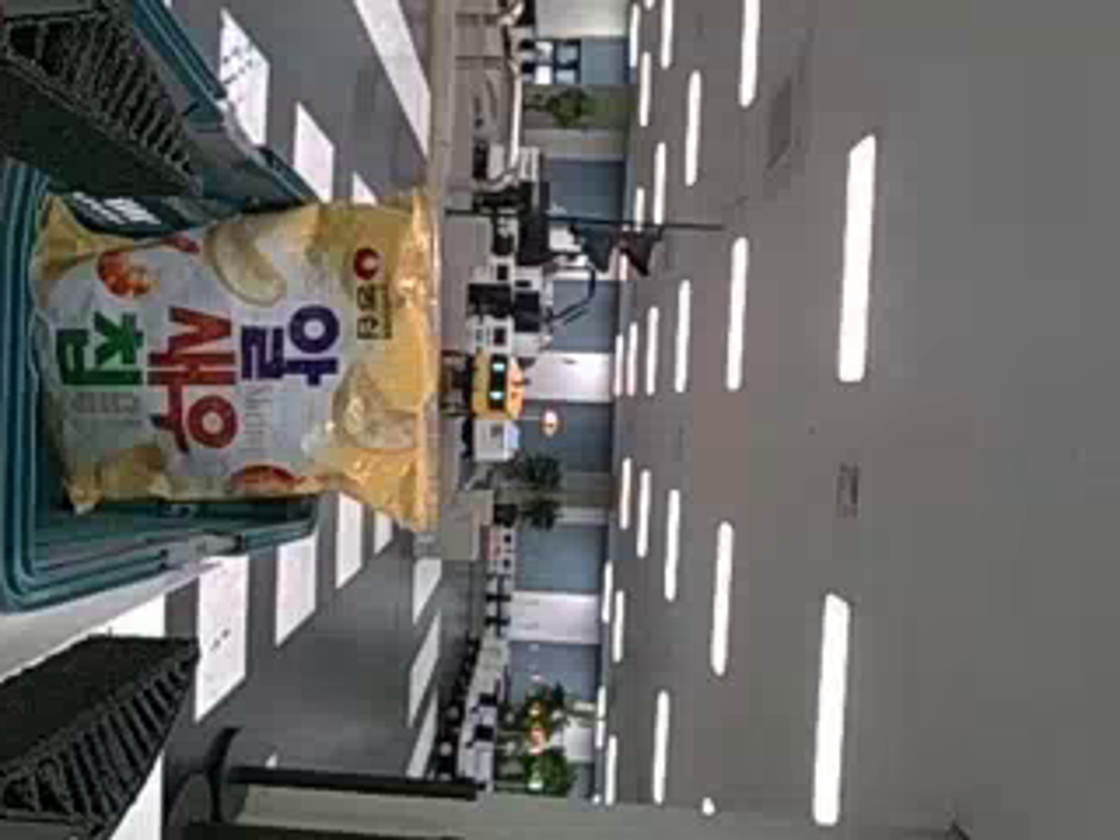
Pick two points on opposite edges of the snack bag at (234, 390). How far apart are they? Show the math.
Real size ≈ 15.0 cm
Opposite edges: (233, 223), (236, 496)
Size in pixels = √((236 − 233)² + (496 − 223)²) = 273 px
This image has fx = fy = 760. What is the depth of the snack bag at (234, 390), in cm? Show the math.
Depth = focal length × real size ÷ size in pixels = 760 × 15.0 ÷ 273 = 41.8 cm
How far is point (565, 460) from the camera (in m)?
13.29
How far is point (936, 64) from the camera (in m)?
3.35
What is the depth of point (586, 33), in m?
12.72
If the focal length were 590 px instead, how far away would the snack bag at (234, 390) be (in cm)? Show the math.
Depth = focal length × real size ÷ size in pixels = 590 × 15.0 ÷ 273 = 32.4 cm
